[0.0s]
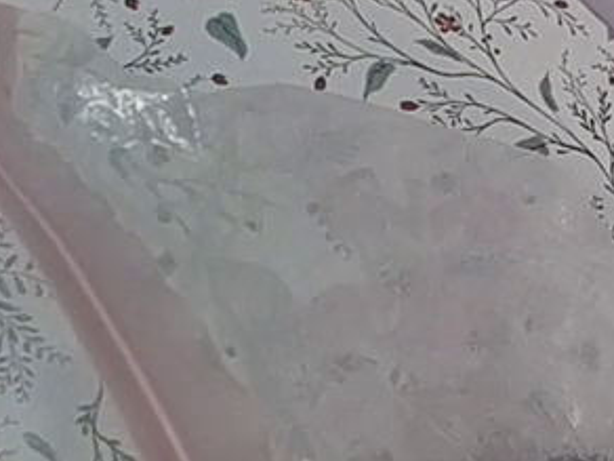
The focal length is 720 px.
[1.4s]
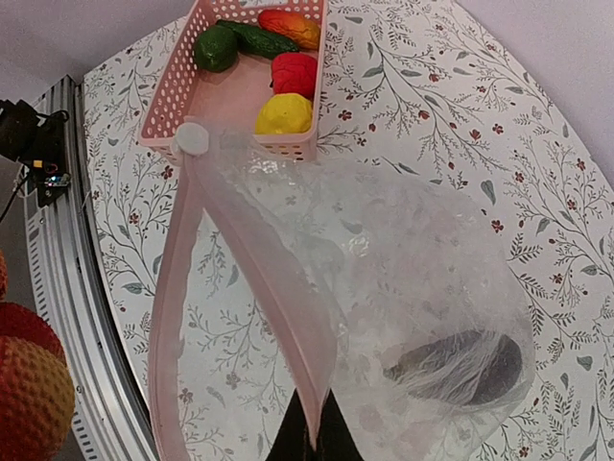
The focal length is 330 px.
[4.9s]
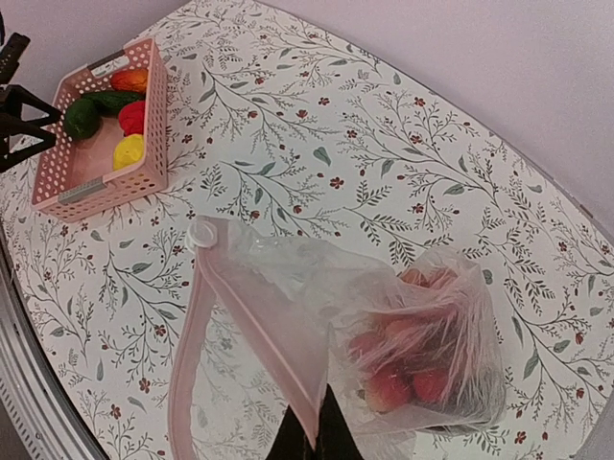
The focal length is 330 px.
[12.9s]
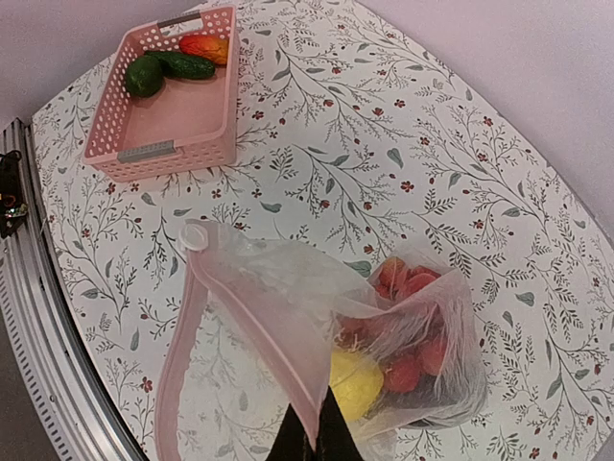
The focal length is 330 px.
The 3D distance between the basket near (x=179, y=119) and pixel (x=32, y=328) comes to 40.0cm.
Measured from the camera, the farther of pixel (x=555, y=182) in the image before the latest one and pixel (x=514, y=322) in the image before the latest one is pixel (x=555, y=182) in the image before the latest one.
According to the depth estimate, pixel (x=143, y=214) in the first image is 33.9cm from the camera.
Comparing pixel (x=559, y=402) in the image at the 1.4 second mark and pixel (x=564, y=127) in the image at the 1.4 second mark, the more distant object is pixel (x=564, y=127) in the image at the 1.4 second mark.
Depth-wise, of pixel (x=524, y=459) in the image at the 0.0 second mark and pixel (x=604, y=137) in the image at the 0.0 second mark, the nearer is pixel (x=524, y=459) in the image at the 0.0 second mark.
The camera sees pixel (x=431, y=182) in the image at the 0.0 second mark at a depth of 37.4cm.
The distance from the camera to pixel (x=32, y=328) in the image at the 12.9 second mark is 35.6cm.
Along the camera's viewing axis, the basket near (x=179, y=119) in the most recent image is 46.0cm out.
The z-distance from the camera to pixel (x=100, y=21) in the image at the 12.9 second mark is 50.4cm.
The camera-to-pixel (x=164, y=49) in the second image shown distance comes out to 49.4cm.
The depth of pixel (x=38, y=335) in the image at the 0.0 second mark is 31.2cm.
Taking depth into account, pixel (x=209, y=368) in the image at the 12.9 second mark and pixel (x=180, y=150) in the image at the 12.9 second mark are 25.7cm apart.
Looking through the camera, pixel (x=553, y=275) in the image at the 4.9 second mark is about 34.2cm away.
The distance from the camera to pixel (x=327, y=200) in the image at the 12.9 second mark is 40.5cm.
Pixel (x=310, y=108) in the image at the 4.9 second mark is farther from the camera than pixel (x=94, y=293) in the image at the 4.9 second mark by 8.2cm.
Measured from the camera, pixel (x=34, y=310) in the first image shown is 31.6cm away.
